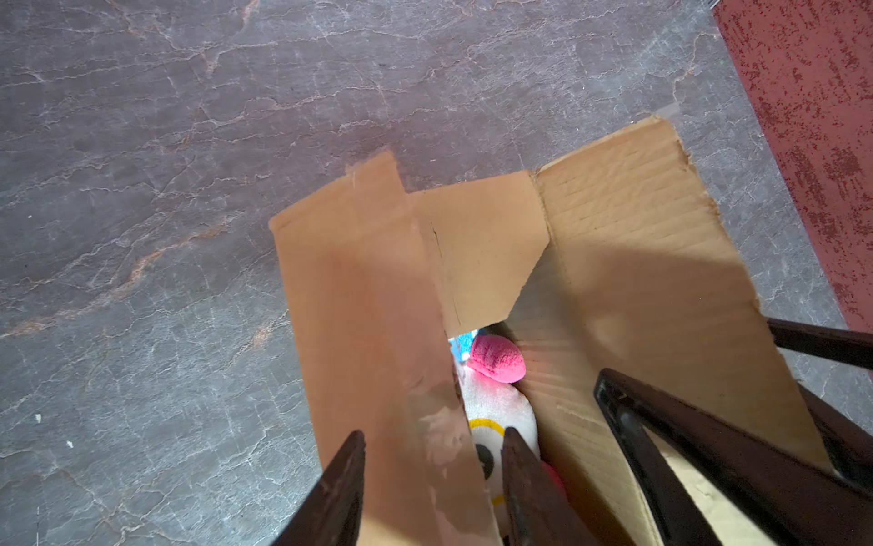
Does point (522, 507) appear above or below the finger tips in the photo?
below
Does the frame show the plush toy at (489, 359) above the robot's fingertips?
yes
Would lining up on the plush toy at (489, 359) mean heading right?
yes
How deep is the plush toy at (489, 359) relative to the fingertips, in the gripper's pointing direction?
about 0.102 m
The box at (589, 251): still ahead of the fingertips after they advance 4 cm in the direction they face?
yes
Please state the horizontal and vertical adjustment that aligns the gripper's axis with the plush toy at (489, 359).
right 0.041 m / down 0.058 m
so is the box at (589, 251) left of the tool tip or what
no
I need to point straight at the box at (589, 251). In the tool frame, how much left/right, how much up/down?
right 0.079 m / up 0.027 m
